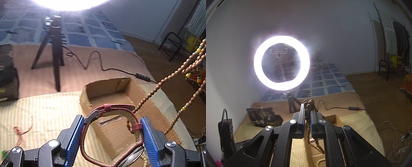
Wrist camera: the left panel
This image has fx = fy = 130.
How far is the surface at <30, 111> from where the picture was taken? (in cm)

~27.7 centimeters

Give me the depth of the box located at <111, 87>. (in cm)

~38.0 centimeters

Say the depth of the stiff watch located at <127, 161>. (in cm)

~10.0 centimeters

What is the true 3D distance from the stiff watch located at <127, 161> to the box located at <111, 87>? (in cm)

~28.6 centimeters

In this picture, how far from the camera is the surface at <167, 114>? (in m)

~0.419 meters

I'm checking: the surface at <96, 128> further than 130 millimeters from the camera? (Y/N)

Y

